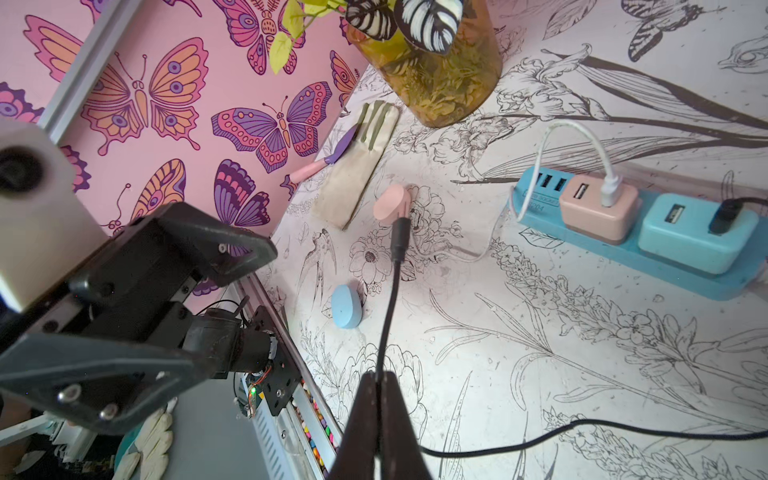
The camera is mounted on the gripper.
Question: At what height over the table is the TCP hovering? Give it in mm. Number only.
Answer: 205

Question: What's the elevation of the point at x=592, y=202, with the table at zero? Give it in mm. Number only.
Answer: 75

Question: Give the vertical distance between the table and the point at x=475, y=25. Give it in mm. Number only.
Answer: 81

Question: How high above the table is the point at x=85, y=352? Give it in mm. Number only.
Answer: 270

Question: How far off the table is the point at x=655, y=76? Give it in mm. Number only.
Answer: 0

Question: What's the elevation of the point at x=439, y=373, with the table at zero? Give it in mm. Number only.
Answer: 0

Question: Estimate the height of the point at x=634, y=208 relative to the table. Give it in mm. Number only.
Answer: 67

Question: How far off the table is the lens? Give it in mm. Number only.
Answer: 291

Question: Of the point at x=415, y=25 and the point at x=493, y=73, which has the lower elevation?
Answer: point at x=493, y=73

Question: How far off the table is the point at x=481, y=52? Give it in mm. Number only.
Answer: 50

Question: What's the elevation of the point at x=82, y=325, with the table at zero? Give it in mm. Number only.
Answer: 271

